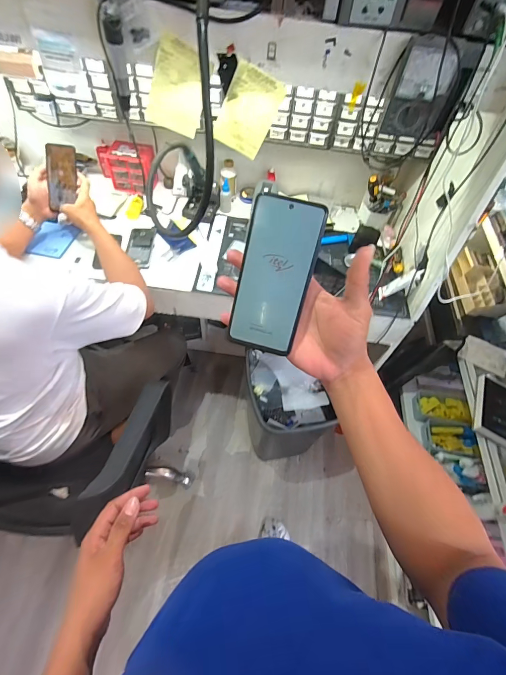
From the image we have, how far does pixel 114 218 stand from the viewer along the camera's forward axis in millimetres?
1049

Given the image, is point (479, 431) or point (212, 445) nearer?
point (479, 431)

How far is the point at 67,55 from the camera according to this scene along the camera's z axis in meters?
0.651

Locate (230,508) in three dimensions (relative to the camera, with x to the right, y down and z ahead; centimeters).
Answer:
(-9.3, 69.4, 135.9)

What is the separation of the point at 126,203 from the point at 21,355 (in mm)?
653

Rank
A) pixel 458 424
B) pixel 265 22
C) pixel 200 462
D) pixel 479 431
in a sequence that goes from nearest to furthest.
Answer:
pixel 265 22 < pixel 479 431 < pixel 458 424 < pixel 200 462

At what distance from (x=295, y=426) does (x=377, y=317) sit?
1.526ft

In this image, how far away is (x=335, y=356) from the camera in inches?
14.64

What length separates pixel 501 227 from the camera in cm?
99.7

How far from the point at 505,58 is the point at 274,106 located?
420 mm

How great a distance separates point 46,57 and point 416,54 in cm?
69.3

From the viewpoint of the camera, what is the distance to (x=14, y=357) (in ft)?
2.035

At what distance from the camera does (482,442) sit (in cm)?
92.3

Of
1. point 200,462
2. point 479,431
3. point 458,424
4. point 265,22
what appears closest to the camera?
point 265,22

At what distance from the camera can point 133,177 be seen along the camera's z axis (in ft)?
3.607

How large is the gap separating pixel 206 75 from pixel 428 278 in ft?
2.159

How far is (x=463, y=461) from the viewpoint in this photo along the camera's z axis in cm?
112.3

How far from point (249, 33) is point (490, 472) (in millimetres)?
1142

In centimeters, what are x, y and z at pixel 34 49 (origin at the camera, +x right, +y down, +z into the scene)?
(-42.4, -56.0, 64.9)

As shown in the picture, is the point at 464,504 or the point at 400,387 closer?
the point at 464,504

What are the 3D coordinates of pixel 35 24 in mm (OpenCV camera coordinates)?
(-402, -578, 618)

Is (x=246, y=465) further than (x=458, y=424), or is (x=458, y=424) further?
(x=246, y=465)

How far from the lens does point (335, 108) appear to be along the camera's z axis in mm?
834
